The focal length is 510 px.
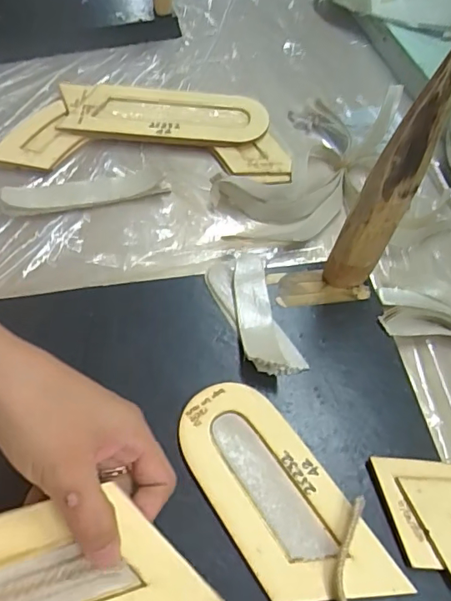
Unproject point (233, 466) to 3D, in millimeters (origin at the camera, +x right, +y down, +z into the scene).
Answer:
(4, 104, 332)

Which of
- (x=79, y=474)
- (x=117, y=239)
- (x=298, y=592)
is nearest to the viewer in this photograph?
(x=79, y=474)

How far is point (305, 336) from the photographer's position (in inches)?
15.16

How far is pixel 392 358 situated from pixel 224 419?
0.433 feet

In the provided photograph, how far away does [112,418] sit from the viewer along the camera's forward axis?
0.264 m

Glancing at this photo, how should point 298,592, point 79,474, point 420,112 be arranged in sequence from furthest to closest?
point 298,592 > point 420,112 > point 79,474

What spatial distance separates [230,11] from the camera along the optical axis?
62.2cm

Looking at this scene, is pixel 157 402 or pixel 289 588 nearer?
pixel 289 588

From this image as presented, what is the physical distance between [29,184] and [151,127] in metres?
0.130

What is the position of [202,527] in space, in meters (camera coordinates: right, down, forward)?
(-0.014, 0.135, 0.318)

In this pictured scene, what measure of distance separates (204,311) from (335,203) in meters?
0.169

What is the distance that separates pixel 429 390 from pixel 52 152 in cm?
39.1

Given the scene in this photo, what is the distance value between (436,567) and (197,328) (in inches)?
8.13

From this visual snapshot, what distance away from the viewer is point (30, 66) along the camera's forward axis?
0.549m

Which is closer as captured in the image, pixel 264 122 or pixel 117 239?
pixel 117 239

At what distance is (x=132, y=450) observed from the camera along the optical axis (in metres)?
0.272

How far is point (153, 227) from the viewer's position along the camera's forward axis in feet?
1.473

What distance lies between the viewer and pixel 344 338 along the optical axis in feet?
1.266

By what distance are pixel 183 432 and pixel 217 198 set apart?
0.224 metres

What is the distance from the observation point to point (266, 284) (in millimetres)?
392

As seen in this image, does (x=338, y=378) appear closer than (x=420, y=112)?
No

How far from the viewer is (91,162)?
478mm

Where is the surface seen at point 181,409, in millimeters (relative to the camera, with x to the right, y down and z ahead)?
(-30, 72, 348)
